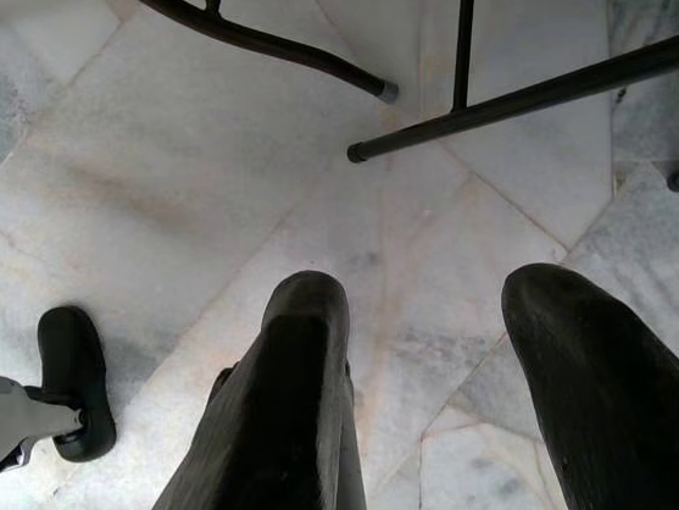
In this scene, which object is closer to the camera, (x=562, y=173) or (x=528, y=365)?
(x=528, y=365)

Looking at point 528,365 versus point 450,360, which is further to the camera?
point 450,360

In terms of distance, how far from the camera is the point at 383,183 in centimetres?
62.9

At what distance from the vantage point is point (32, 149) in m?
0.656

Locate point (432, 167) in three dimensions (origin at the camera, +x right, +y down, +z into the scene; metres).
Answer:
(0.119, -0.111, 0.626)

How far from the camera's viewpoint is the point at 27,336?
2.150 feet

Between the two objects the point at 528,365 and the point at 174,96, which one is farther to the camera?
the point at 174,96

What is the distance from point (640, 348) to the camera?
67 mm

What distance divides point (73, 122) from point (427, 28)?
469 mm

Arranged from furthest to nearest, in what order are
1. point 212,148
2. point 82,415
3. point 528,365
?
1. point 212,148
2. point 82,415
3. point 528,365

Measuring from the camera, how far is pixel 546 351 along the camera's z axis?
80mm

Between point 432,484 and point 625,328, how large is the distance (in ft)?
2.060

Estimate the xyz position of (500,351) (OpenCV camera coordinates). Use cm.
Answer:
(20.6, 12.4, 61.9)

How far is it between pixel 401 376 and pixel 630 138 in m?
0.423

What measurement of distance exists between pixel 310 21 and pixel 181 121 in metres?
0.209

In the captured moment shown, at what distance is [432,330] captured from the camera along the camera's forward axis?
2.053ft

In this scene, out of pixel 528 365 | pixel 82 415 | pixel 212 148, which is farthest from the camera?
pixel 212 148

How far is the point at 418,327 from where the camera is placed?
0.627 meters

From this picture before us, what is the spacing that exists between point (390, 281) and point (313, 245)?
0.355 feet

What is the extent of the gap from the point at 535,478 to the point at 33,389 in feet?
1.935

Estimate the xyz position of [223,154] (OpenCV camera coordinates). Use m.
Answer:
(-0.147, -0.129, 0.640)

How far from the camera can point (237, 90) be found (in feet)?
2.094

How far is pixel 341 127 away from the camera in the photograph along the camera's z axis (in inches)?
24.88
